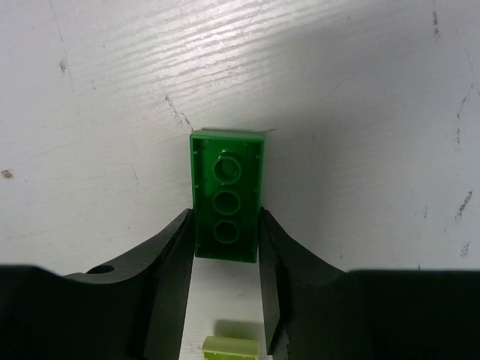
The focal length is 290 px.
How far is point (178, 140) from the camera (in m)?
0.139
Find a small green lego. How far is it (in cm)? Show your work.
Location: (227, 157)
Edges: (193, 193), (259, 198)
Apparent span = √((259 - 193)² + (198 - 193)²) = 66 px
Physical span ≈ 3.1 cm
Distance = focal length · physical span / apparent span = 290 · 3.1 / 66 = 13.6 cm
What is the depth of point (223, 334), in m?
0.188
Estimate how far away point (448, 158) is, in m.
0.126
